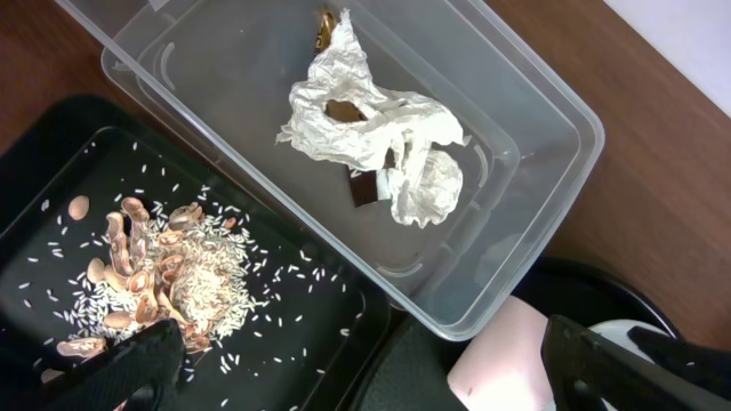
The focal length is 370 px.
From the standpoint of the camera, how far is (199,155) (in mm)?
293

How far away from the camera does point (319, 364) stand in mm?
292

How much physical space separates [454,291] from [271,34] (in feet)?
0.855

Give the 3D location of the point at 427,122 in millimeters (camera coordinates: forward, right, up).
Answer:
(270, 45, 61)

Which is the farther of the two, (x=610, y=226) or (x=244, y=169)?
(x=610, y=226)

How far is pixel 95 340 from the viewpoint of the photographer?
257 millimetres

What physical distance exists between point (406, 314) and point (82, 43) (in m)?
0.335

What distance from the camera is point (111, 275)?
265mm

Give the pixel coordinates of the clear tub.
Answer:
[537, 136]

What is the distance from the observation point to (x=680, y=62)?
41.4 centimetres

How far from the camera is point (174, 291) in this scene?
0.880ft

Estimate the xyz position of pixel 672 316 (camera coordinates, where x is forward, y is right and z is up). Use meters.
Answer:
(0.375, 0.313, -0.113)

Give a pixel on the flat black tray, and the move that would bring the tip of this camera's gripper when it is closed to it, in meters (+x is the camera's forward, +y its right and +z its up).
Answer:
[286,308], offset (0.197, -0.062, -0.047)

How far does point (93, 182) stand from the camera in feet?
0.896

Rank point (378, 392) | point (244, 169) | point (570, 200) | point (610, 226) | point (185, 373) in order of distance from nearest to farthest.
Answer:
point (244, 169), point (570, 200), point (185, 373), point (378, 392), point (610, 226)

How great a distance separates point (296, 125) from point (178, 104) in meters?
0.099

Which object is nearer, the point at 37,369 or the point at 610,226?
the point at 37,369

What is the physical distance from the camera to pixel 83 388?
6.2 cm

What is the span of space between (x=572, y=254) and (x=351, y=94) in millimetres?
263
